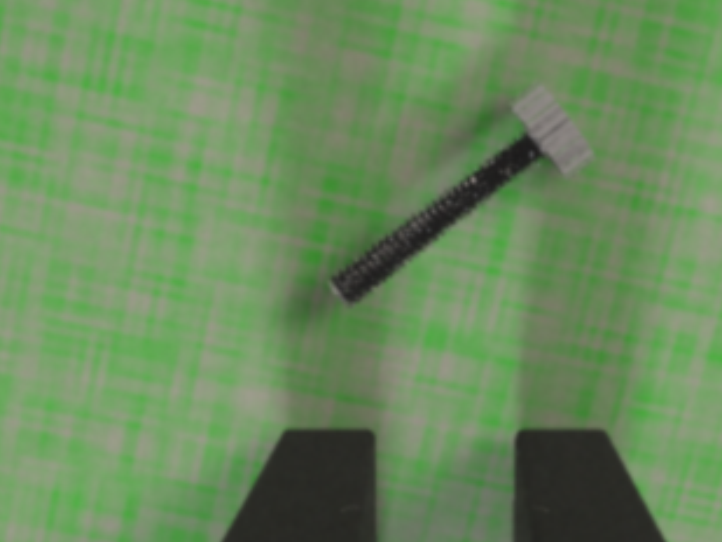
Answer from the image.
depth at the bolt at 540,141: 10cm
estimated depth of the surface at 311,311: 12cm
the bolt at 540,141 distance from the surface at 82,524: 6cm
the surface at 561,335 depth value: 12cm
measured depth of the surface at 286,78: 11cm
the surface at 89,237 depth from viewpoint: 12cm
